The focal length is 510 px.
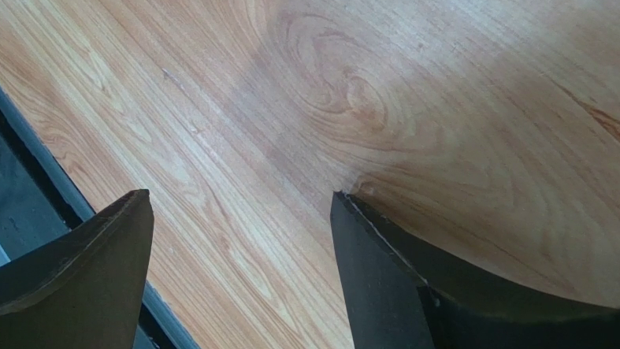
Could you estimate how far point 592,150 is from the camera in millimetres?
110

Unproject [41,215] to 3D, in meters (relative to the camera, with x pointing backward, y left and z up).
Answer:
(-0.310, 0.173, -0.027)

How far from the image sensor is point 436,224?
0.139 meters

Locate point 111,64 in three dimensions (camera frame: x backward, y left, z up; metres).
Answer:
(-0.205, 0.084, 0.047)

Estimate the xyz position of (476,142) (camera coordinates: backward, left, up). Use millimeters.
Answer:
(-124, -38, 8)

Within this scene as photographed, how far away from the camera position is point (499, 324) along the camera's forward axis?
0.188ft

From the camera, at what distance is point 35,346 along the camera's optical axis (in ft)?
0.217

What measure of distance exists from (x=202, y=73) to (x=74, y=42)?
8.6 cm

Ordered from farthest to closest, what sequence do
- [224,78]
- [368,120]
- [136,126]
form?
[136,126] > [224,78] > [368,120]

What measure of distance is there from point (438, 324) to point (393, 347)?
0.026 metres

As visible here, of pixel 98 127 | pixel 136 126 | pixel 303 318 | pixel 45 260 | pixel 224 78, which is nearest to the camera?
pixel 45 260

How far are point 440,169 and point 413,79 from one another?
0.94 inches

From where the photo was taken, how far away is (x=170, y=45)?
177 mm

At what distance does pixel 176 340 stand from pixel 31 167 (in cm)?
14.5

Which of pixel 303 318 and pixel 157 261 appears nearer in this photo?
pixel 303 318

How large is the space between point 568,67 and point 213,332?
0.184 metres

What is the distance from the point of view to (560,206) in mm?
118

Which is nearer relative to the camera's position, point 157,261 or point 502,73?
point 502,73

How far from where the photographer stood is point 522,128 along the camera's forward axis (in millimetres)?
116

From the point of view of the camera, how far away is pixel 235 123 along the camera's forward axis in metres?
0.171

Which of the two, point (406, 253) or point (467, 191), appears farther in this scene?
point (467, 191)

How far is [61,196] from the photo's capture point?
30.1 centimetres
